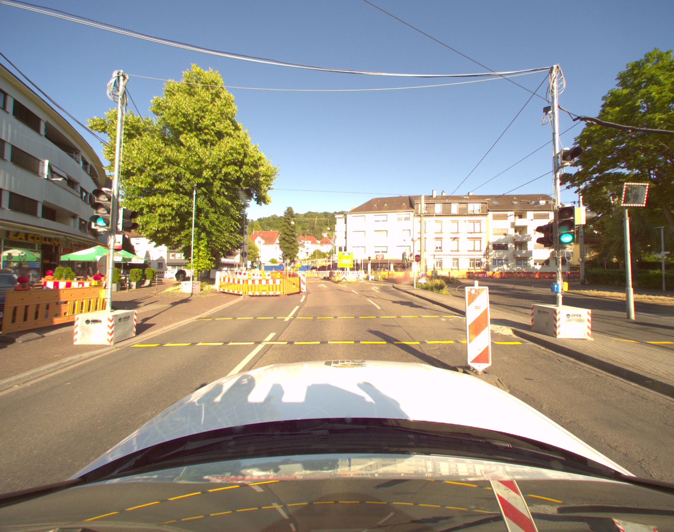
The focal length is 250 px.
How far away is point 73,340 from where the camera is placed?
5516 millimetres

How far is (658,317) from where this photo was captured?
862 centimetres

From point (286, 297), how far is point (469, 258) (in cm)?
4138

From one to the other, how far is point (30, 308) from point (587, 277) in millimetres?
35635

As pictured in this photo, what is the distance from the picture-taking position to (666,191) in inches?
461

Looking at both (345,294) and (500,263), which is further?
(500,263)

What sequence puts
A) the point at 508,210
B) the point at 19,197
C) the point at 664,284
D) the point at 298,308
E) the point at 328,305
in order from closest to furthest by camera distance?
the point at 298,308 → the point at 328,305 → the point at 19,197 → the point at 664,284 → the point at 508,210

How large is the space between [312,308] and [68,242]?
22.3 meters

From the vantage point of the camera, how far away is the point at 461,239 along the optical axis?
150ft

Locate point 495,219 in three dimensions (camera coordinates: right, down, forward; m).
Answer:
(27.79, -8.10, 45.63)

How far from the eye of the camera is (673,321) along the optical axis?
7990mm

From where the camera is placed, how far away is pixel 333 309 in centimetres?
952

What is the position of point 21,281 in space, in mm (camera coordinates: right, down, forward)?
(-7219, 381, 5682)

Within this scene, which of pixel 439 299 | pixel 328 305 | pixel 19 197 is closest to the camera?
pixel 328 305

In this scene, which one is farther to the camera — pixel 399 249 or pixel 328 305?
pixel 399 249

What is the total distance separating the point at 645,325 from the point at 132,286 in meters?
25.0

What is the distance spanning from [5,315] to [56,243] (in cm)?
1805

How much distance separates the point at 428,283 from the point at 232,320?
14803mm

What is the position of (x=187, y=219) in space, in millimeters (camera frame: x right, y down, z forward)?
(-9338, -2708, 15219)

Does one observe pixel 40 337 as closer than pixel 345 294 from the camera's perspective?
Yes

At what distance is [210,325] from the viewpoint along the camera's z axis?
7191 mm

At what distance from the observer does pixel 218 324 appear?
23.7 feet

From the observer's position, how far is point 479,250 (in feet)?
149
